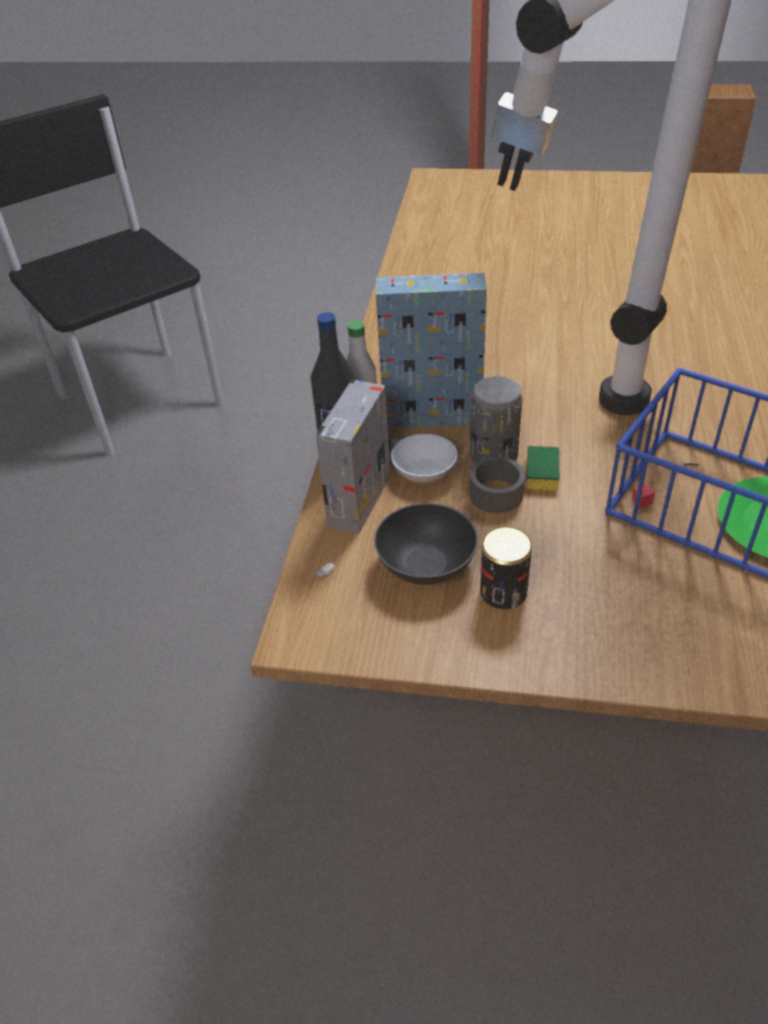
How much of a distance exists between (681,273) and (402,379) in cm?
86.8

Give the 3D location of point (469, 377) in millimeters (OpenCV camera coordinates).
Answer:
(157, -247, 1592)

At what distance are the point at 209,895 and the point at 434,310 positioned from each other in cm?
116.3

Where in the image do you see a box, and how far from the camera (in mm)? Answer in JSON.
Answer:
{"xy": [431, 346], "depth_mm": 1546}

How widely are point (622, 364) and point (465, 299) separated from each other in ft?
1.132

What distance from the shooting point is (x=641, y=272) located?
148.4 cm

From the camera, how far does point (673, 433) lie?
1.601 metres

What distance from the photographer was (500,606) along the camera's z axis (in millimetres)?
1325

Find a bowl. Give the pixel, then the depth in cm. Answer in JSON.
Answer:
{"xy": [426, 543], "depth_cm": 143.7}

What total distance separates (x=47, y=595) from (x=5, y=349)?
1269 millimetres

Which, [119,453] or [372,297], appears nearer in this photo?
[372,297]

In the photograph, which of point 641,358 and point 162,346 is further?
point 162,346

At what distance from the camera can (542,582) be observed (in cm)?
137.1

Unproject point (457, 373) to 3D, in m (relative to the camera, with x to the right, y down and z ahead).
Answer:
(0.134, -0.253, 1.586)

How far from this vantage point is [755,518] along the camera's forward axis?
4.741 feet

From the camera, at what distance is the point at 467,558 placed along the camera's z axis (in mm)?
1377

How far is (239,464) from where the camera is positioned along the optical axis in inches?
101.00

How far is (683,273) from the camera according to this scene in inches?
80.60

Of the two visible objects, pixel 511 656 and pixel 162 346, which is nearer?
pixel 511 656
